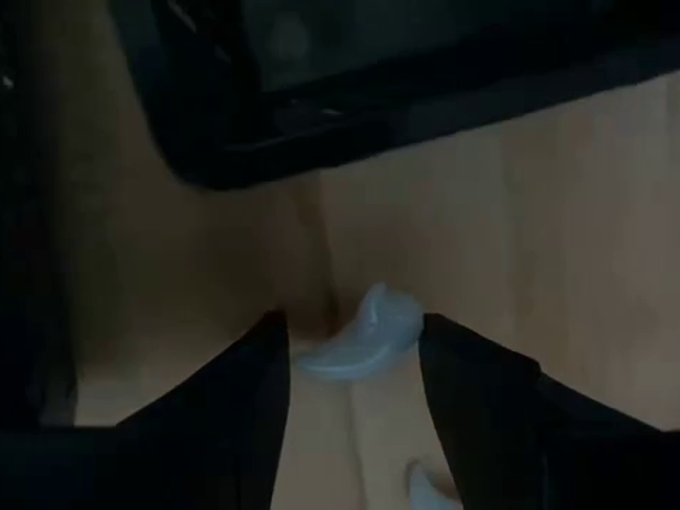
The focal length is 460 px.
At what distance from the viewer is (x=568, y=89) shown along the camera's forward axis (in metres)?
0.07

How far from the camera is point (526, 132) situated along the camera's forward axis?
0.11 m

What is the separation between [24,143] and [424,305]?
3.63 inches

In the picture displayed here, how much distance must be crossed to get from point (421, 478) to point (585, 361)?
0.05m

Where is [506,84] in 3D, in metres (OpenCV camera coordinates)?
(0.023, -0.023, 0.063)

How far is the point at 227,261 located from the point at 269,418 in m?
0.04

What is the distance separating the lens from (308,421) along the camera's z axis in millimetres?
114

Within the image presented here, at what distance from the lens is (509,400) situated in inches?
2.70

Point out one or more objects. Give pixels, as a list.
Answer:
- dark-piece basket [405,85]

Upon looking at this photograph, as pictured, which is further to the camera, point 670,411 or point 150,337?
point 670,411

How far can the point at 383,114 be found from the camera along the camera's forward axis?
61 mm

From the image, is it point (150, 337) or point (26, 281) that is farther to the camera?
point (150, 337)

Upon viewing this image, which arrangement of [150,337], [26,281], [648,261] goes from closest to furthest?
[26,281], [150,337], [648,261]

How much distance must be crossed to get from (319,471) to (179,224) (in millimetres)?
71

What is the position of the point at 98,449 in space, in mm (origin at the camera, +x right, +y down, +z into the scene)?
(-18, 15, 33)

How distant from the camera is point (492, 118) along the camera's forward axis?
0.06 metres

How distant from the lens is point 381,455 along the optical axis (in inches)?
4.70

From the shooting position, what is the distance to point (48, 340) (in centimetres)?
8.4
